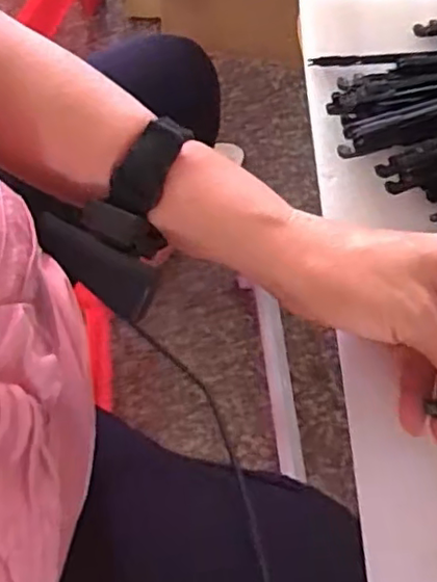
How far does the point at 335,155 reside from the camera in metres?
0.374

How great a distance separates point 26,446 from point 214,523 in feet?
0.943

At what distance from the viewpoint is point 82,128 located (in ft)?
1.048

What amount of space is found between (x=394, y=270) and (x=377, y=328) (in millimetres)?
27

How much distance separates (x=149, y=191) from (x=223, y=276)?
0.764m

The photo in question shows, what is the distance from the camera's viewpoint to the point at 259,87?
45.76 inches

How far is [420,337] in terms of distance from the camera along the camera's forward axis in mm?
299

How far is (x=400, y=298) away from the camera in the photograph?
0.970 feet

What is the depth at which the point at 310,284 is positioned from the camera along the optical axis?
307mm

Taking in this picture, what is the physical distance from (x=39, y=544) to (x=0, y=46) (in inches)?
9.28

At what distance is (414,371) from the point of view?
34.0 centimetres

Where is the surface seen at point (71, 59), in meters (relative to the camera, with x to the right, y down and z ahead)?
(-0.081, -0.128, 0.328)

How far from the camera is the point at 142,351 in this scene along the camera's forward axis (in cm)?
105.4

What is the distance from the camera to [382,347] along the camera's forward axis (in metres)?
0.348

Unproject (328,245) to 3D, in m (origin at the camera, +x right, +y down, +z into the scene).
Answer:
(0.051, -0.024, 0.306)

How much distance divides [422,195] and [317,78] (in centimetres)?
9.5

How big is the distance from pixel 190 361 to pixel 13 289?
815 millimetres

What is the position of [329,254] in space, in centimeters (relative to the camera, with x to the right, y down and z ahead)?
(5.1, -2.0, 30.4)
